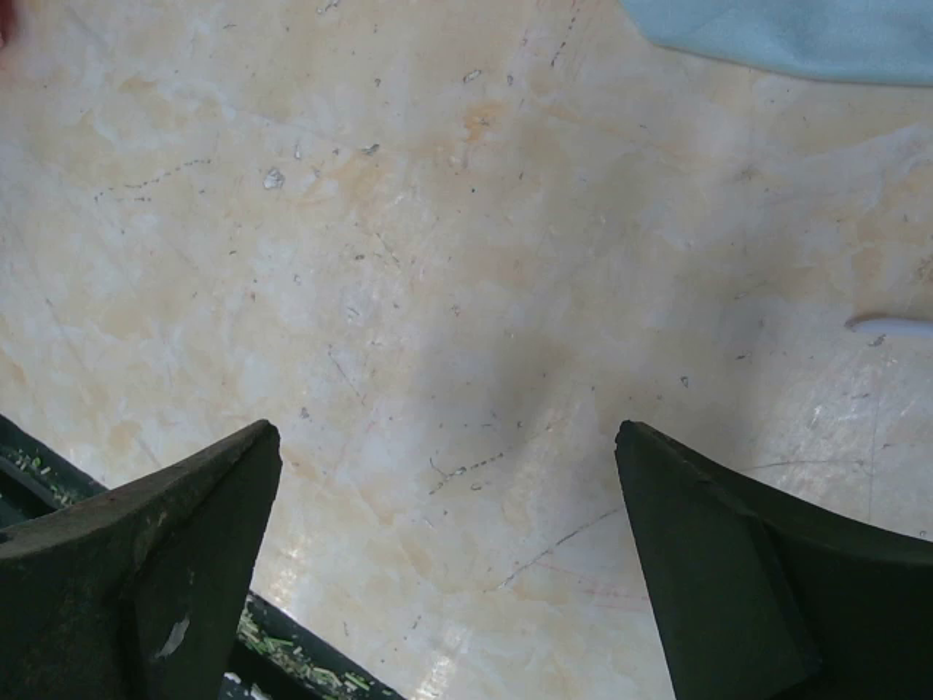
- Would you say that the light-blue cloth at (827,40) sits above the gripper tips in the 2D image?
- Yes
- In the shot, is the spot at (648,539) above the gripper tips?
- No
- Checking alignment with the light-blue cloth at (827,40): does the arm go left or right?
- Right
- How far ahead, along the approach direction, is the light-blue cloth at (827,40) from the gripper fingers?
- 8 cm
